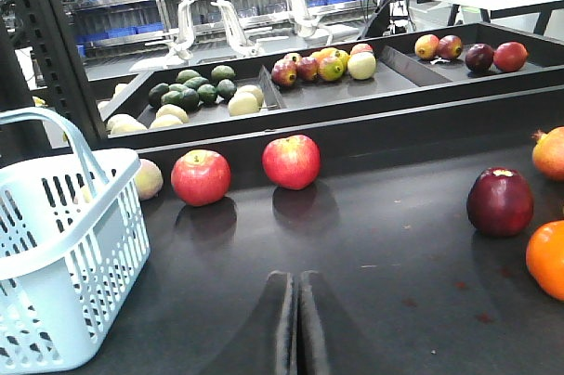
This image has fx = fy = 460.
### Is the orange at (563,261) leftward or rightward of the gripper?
To line up with the orange at (563,261), the gripper must shift right.

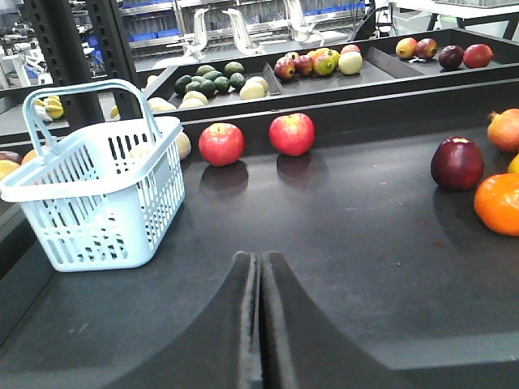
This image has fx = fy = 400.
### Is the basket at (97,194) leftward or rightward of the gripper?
To line up with the basket at (97,194), the gripper must shift left.

